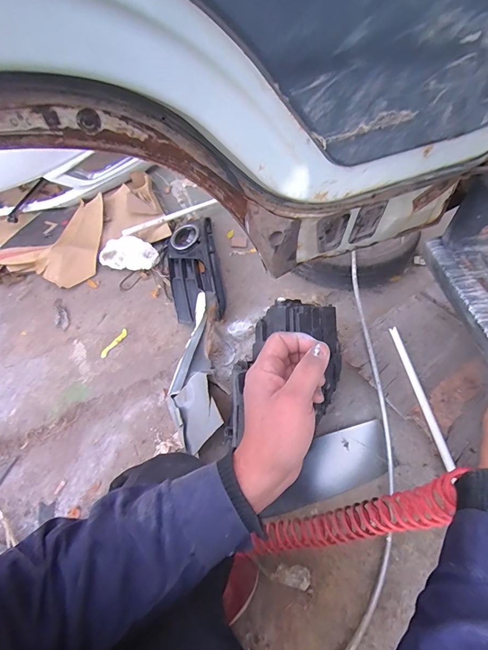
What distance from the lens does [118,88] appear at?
320 millimetres

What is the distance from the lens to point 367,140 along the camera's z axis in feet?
1.309

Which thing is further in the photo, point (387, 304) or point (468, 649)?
point (387, 304)

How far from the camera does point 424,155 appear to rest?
0.462 m

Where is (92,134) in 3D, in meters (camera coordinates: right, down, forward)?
(-0.163, -0.205, 0.383)

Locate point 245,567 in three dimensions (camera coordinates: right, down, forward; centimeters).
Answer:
(0.3, 49.2, 70.0)

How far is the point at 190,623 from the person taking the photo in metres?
0.367

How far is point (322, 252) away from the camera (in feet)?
2.085

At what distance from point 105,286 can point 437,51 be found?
3.683 ft

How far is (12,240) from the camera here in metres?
1.295

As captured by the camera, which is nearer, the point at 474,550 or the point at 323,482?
the point at 474,550

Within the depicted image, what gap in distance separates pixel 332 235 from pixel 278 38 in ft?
1.185

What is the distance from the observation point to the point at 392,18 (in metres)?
0.311

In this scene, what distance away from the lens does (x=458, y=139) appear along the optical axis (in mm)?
468

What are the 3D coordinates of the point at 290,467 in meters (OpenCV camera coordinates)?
(0.041, 0.124, 0.301)

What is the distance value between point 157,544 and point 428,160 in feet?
1.807

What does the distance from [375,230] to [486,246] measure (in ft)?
0.900

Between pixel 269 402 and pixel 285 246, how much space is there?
0.328m

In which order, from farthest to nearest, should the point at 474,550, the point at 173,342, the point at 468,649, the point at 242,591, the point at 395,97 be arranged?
the point at 173,342 → the point at 242,591 → the point at 395,97 → the point at 474,550 → the point at 468,649

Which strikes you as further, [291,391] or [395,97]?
[395,97]

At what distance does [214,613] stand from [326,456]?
551 mm

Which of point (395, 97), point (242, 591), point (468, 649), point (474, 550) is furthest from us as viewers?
point (242, 591)

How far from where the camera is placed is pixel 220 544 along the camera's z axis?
30.1cm
